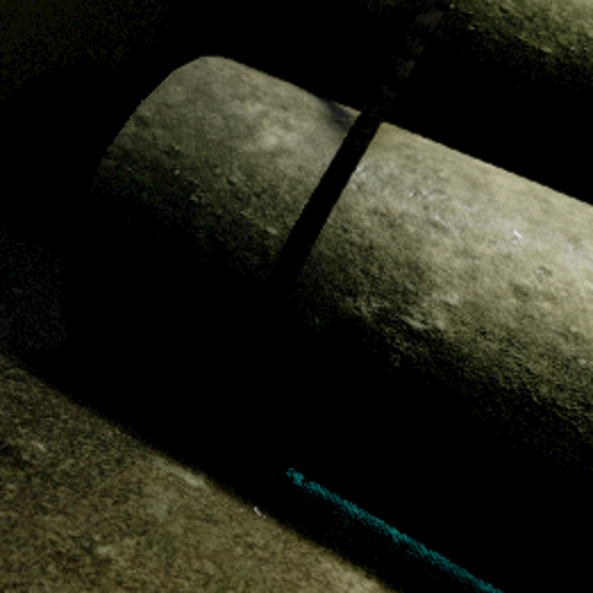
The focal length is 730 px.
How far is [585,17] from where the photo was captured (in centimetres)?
396

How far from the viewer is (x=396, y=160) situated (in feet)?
12.3

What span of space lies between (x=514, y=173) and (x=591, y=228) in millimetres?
870

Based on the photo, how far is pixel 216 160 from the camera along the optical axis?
145 inches

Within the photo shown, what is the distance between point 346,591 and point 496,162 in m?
2.52

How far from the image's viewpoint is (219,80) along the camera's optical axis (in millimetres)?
4003

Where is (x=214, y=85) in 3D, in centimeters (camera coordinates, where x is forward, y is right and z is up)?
(394, -46, 121)

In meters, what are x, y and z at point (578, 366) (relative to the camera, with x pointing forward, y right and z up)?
(3.27, 1.20, -0.27)

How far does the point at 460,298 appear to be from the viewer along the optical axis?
11.1 feet

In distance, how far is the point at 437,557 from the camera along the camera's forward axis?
13.2ft

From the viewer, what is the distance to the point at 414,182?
3.65 meters

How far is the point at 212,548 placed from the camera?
10.6 feet

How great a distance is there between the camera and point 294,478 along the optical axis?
163 inches

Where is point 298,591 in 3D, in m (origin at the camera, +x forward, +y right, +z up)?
(3.24, 0.00, -1.17)

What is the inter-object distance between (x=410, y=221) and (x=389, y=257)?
0.70 ft
